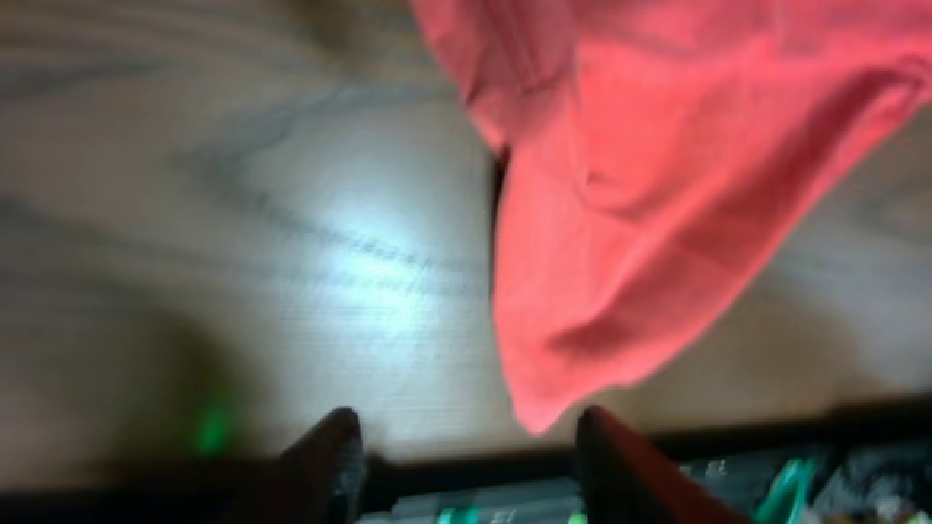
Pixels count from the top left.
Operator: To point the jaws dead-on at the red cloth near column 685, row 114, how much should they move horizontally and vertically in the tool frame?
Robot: You'd move 8.7 cm to the right and 4.3 cm up.
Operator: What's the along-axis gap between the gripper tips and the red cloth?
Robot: About 12.5 cm, forward only.
